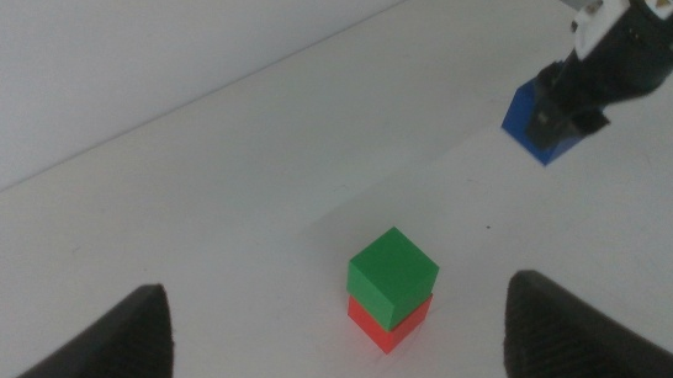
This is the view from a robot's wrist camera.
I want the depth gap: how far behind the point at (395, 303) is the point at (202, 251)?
Around 17.1 centimetres.
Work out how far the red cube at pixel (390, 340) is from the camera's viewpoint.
Around 45.9 centimetres.
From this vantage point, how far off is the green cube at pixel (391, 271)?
Around 40.5 centimetres.
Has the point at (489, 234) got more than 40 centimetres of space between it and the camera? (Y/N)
Y.
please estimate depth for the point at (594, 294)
Around 52.1 centimetres.
